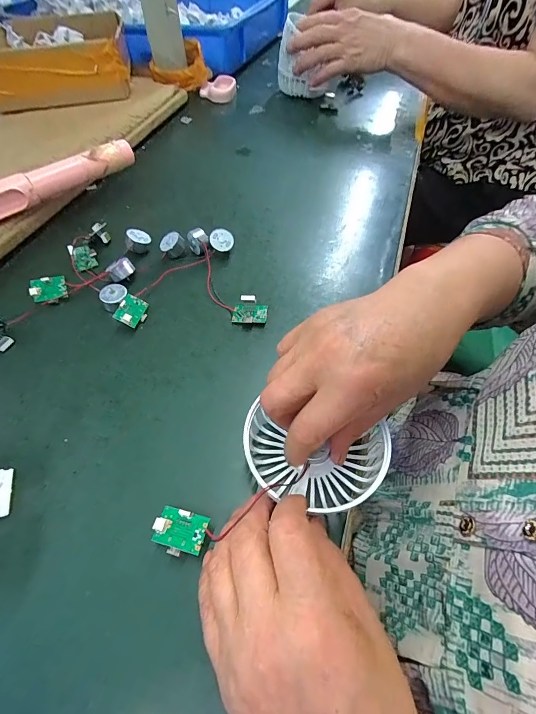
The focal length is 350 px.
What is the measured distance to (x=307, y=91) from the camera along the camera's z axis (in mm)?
553

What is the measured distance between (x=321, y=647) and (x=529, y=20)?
2.482 ft

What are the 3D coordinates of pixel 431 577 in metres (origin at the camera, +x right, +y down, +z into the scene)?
(0.114, 0.154, 0.245)

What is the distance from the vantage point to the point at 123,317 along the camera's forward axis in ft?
0.982

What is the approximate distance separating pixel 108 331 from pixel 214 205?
214 mm

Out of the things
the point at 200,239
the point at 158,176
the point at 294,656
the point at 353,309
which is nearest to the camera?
the point at 294,656

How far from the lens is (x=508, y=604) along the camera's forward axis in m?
0.194

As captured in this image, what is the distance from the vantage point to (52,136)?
0.477 meters

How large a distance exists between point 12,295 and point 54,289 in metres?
0.043

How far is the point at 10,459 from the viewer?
0.240 m

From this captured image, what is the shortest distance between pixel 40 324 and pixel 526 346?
0.395 meters

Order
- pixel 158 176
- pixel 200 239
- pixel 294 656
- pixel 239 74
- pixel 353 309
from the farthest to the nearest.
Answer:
pixel 239 74 > pixel 158 176 > pixel 200 239 > pixel 353 309 > pixel 294 656

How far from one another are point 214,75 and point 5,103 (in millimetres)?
322

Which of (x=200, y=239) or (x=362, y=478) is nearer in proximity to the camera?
(x=362, y=478)

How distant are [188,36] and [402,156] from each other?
1.254 feet

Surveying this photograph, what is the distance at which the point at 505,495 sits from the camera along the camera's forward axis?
0.225 metres

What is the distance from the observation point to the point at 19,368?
11.17 inches

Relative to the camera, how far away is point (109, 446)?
0.812 feet

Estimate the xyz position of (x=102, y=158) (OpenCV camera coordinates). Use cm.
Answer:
(-18.0, -21.6, 38.0)

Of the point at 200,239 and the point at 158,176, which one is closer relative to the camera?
the point at 200,239

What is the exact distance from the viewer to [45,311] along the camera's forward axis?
1.038 ft

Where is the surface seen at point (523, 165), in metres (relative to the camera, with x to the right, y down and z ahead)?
(0.448, -0.337, 0.614)

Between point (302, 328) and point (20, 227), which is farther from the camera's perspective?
point (20, 227)
